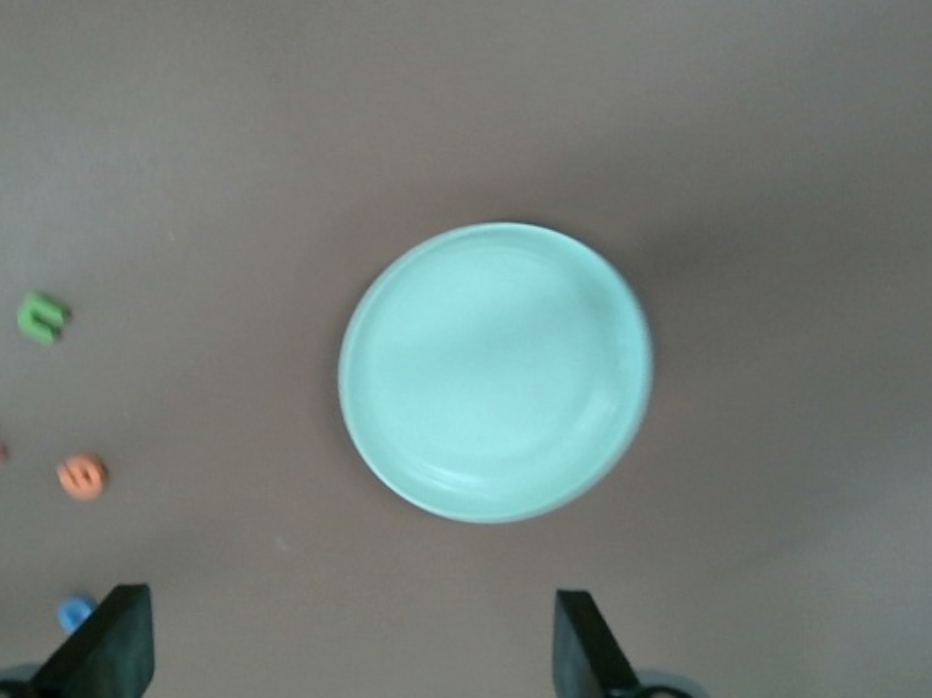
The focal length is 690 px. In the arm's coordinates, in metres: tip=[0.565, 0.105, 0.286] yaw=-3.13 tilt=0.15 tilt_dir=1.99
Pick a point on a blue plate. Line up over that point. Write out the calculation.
Blue plate: at (496, 375)
Going straight down, the gripper lands at: (355, 345)
Gap right in the image ≈ 0.092 m
Gap up in the image ≈ -0.028 m
Image right, in the arm's axes = (cos(yaw), sin(yaw)) = (cos(-3.13), sin(-3.13)) = (-1.000, -0.012)
Image up, in the arm's axes = (-sin(yaw), cos(yaw)) = (0.012, -1.000)
Move = gap right × image right + gap up × image up = 0.092 × (-1.000, -0.012) + (-0.028) × (0.012, -1.000) = (-0.092, 0.027) m
New position = tip + move = (0.565, 0.105) + (-0.092, 0.027) = (0.473, 0.132) m
Distance to move = √((-0.092)² + 0.027²) = 0.096 m
Lined up already (within 0.02 m)? 0.096 ≥ 0.02, so no
